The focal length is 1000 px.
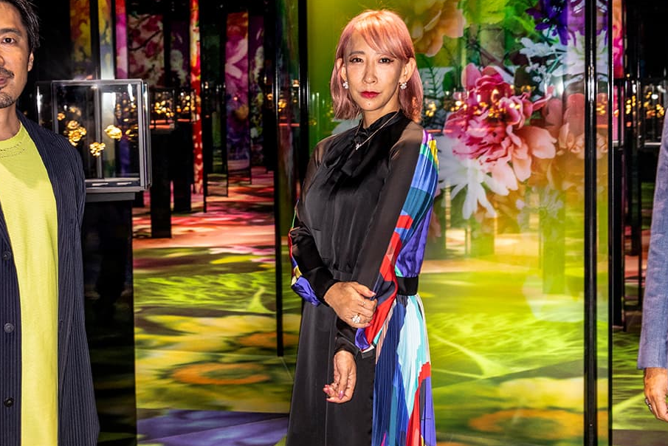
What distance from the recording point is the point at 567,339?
4.17 metres

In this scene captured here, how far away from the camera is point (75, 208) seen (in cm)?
210

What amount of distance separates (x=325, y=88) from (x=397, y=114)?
2463mm

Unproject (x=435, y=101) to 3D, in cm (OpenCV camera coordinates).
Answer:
(44, -53, 433)

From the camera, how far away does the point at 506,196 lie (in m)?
4.30

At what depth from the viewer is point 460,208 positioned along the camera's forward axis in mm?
4374

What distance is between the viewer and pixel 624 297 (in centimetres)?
551

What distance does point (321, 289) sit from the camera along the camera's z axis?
7.92 feet

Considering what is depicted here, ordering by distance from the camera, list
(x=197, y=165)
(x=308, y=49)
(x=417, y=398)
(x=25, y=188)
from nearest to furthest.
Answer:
(x=25, y=188)
(x=417, y=398)
(x=308, y=49)
(x=197, y=165)

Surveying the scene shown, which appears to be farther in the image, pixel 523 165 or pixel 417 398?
pixel 523 165

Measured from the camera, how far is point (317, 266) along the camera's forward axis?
8.05 feet

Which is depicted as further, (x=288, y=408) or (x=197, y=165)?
(x=197, y=165)

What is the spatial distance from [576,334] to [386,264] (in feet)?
6.75

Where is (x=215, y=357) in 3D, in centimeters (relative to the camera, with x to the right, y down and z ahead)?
(-72, 81, 603)

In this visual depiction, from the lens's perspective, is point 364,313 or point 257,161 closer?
point 364,313

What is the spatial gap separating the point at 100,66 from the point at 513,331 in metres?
2.06

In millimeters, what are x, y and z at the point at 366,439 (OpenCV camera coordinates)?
(80, 533, 2465)

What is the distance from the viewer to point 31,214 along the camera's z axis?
6.54 feet

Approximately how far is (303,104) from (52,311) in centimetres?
332

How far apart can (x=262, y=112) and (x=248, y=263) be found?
439cm

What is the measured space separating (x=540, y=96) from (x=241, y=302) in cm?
402

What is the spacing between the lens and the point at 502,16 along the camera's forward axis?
4.23 metres

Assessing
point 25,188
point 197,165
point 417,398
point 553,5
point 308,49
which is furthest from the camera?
point 197,165
